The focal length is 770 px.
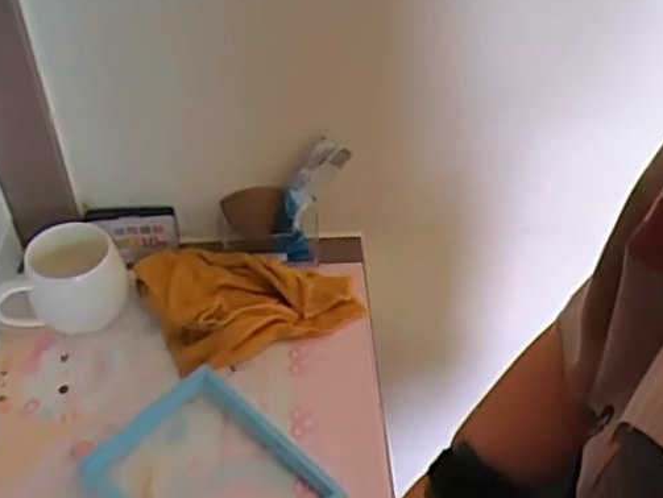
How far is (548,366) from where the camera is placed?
424 millimetres

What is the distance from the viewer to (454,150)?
0.880 m

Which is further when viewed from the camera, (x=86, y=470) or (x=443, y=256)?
(x=443, y=256)

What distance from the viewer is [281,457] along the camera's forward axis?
674 millimetres

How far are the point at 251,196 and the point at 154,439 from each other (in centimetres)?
28.7

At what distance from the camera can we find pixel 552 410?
415mm

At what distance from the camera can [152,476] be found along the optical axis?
665 millimetres

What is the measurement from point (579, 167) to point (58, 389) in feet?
2.140

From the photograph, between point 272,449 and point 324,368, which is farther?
point 324,368

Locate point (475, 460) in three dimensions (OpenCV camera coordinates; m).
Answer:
(0.082, 0.120, 0.435)

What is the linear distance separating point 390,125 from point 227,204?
0.200 metres

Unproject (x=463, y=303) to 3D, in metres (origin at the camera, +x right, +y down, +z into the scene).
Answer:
(0.177, 0.073, 1.024)

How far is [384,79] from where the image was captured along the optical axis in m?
0.858

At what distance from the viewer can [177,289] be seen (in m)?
0.768

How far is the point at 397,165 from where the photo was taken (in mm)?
859

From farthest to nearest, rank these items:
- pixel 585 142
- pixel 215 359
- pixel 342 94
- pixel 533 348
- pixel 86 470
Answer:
pixel 585 142 → pixel 342 94 → pixel 215 359 → pixel 86 470 → pixel 533 348

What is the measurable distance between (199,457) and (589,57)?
0.607 m

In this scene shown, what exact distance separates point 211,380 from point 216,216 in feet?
0.732

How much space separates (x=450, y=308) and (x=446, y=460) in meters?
0.586

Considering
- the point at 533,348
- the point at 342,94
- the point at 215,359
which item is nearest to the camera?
the point at 533,348

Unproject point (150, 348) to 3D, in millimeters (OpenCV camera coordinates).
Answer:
(-177, 98, 780)

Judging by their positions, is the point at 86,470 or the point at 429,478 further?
the point at 86,470

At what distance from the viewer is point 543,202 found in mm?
983
